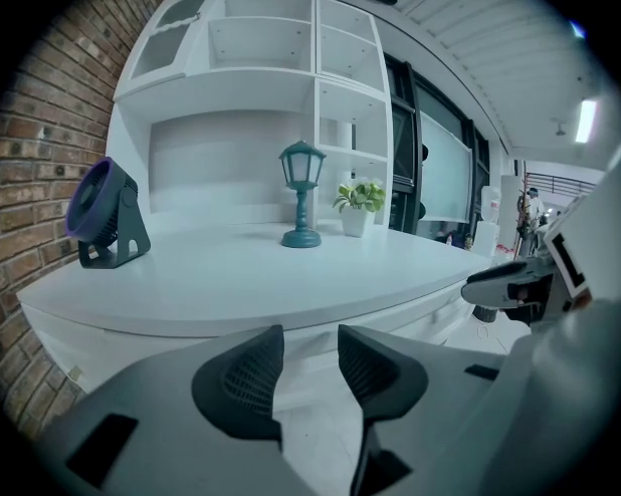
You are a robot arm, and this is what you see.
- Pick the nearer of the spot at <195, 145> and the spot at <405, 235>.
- the spot at <405, 235>
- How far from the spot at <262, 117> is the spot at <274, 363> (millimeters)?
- 865 mm
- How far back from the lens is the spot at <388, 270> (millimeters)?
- 172 mm
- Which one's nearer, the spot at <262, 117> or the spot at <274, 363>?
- the spot at <274, 363>
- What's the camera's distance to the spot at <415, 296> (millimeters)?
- 135 mm
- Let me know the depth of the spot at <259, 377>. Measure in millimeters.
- 77 mm
